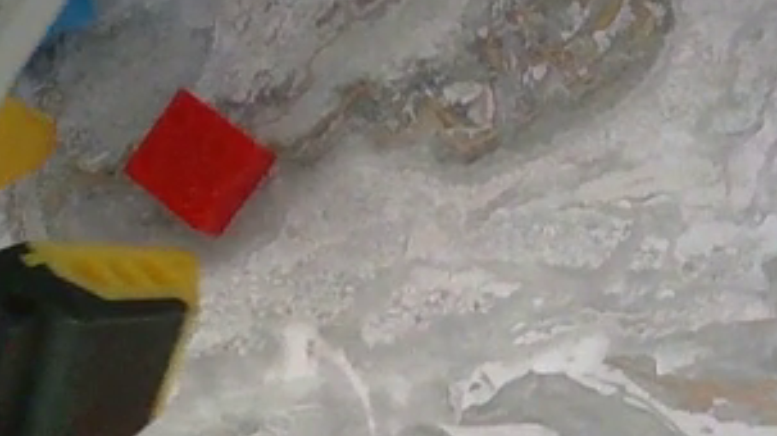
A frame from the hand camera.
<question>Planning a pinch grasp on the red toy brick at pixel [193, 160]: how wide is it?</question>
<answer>0.036 metres or so.</answer>
